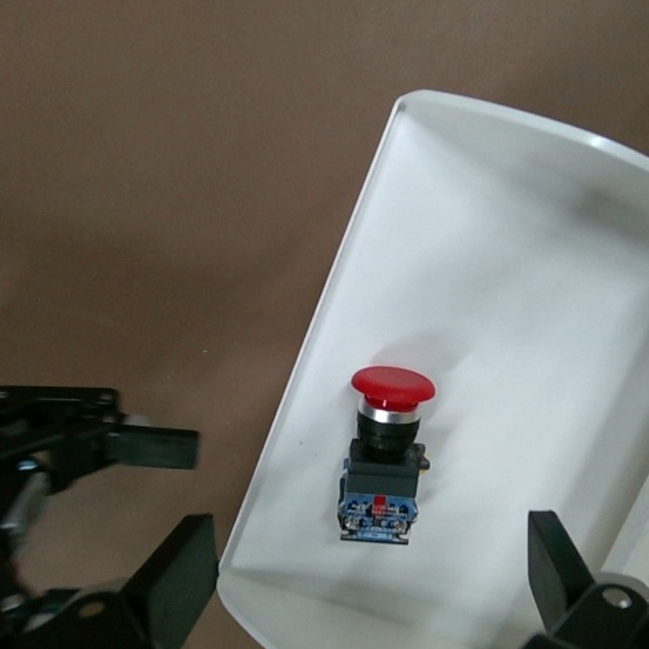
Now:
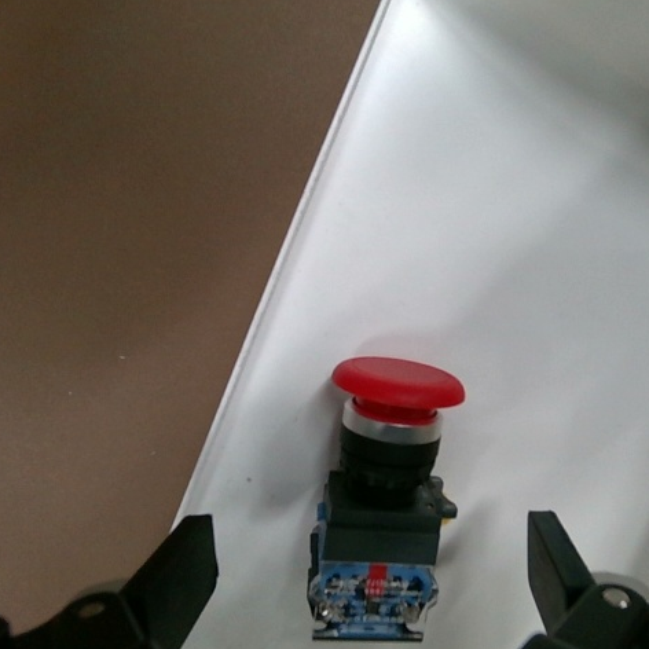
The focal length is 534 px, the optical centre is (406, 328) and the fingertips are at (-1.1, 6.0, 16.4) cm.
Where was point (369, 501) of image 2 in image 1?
[374, 457]
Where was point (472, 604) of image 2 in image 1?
[440, 522]
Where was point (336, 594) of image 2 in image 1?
[354, 513]
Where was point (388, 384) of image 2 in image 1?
[385, 387]
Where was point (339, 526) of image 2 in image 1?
[356, 473]
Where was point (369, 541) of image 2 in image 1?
[374, 482]
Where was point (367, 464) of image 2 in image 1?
[373, 435]
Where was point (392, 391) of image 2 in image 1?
[388, 392]
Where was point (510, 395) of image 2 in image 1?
[470, 389]
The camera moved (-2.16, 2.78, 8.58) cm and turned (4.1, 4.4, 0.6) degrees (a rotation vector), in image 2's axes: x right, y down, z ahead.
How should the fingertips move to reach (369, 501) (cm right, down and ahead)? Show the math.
In image 1: (374, 457)
Lens distortion: small
Without the rotation = (374, 457) rotated by (-4.1, -4.4, -0.6) degrees = (333, 500)
Parallax in x = 333 - 369 = -36 px
Pixels from centre = 333 - 406 = -73 px
Depth = (focal length · move right - pixels from centre · move ahead) / parallax = (534 · (-2.16) - (-73) · 8.58) / (-36) = (-1153.44 - (-626.34)) / (-36) = -527.1 / (-36) = 14.6 cm
Right of the camera = (x - centre x) · depth / focal length = (369 - 406) · 14.6 / 534 = -1.0 cm
Down from the camera = (y - centre y) · depth / focal length = (501 - 328) · 14.6 / 534 = 4.7 cm
Offset = (right, down, depth) - fingertips = (-1.0, 4.7, 14.6) - (-1.1, 6.0, 16.4) = (0.1, -1.3, -1.8) cm
Would the fingertips close on that exact spot? maybe
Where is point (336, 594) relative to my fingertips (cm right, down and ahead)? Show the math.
In image 1: (354, 513)
Lens distortion: small
Without the rotation = (354, 513) rotated by (-4.1, -4.4, -0.6) degrees = (312, 560)
Parallax in y = 560 - 594 = -34 px
Pixels from centre = 560 - 328 = 232 px
Depth = (focal length · move down - pixels from centre · move ahead) / parallax = (534 · 2.78 - 232 · 8.58) / (-34) = (1484.52 - 1990.56) / (-34) = -506.04 / (-34) = 14.9 cm
Right of the camera = (x - centre x) · depth / focal length = (336 - 406) · 14.9 / 534 = -2.0 cm
Down from the camera = (y - centre y) · depth / focal length = (594 - 328) · 14.9 / 534 = 7.4 cm
Offset = (right, down, depth) - fingertips = (-2.0, 7.4, 14.9) - (-1.1, 6.0, 16.4) = (-0.9, 1.4, -1.5) cm
Would the fingertips close on that exact spot? maybe
